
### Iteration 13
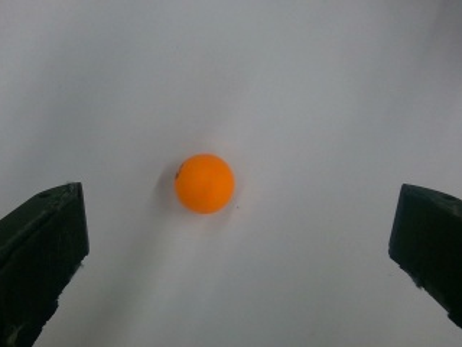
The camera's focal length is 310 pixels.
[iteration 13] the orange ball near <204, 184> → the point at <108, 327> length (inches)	4.9
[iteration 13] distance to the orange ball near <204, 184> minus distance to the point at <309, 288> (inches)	-1.5

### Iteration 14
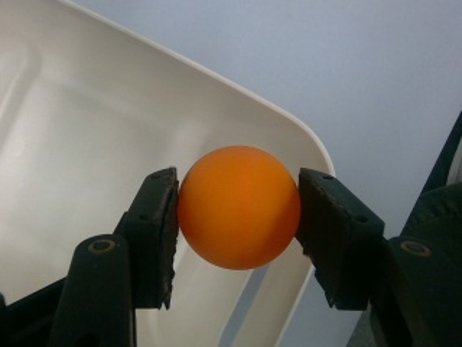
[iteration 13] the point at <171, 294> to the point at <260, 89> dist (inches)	6.8
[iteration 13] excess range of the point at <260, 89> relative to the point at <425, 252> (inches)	7.2
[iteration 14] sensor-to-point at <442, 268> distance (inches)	2.5
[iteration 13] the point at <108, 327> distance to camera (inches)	8.5
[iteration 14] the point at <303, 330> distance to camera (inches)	11.1
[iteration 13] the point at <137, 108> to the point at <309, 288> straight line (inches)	7.5
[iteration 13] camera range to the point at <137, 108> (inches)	9.5
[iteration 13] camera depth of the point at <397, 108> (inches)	10.5
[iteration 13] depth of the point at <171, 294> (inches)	8.9
